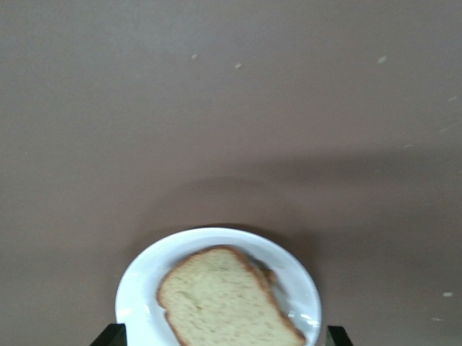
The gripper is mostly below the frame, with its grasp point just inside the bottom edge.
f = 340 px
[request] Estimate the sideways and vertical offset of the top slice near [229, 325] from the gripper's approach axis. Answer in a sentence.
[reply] The sideways and vertical offset from the gripper's axis to the top slice near [229, 325] is 0.010 metres to the left and 0.075 metres down.
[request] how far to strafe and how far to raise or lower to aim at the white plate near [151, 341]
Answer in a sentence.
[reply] Shift 0.106 metres to the left and 0.121 metres down.
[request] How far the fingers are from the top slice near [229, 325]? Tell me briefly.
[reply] 0.184 metres in a straight line.
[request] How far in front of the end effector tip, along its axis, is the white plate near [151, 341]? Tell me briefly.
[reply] Close to 0.223 metres.
